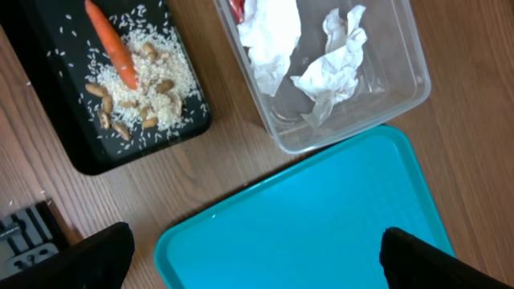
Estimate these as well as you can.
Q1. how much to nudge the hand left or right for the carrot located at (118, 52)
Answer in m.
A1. 0.174 m left

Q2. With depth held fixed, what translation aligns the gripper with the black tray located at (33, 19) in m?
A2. 0.287 m left / 0.071 m up

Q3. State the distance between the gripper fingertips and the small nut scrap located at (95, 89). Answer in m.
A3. about 0.345 m

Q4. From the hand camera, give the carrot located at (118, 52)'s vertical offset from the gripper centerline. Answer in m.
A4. 0.035 m up

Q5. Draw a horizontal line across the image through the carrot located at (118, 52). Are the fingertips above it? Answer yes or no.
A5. no

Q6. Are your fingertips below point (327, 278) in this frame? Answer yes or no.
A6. no

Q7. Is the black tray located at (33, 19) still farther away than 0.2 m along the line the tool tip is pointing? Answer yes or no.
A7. yes

